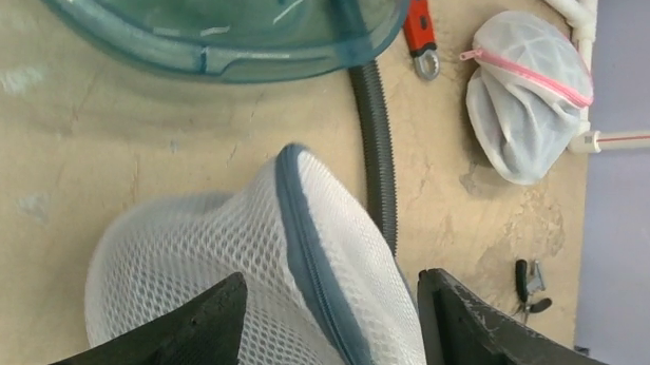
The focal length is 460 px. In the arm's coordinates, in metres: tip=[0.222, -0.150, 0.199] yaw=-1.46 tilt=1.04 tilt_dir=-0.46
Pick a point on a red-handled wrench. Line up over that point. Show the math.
Red-handled wrench: at (417, 25)
Going straight down, the gripper lands at: (305, 271)
Offset right in the image ~ 0.246 m
Offset up in the image ~ 0.193 m
Image right, in the arm's axes = (cos(yaw), sin(yaw)) = (cos(-1.46), sin(-1.46)) = (0.111, -0.994)
Image up, in the arm's axes = (-sin(yaw), cos(yaw)) = (0.994, 0.111)
Move = offset right * image right + offset up * image up = 0.246 * (0.111, -0.994) + 0.193 * (0.994, 0.111) = (0.219, -0.223) m
Goal = tip + move = (0.222, -0.150) + (0.219, -0.223) = (0.441, -0.373) m
Distance to move = sqrt(0.219**2 + (-0.223)**2) = 0.313 m
Lined up already (within 0.02 m)? 0.313 >= 0.02, so no
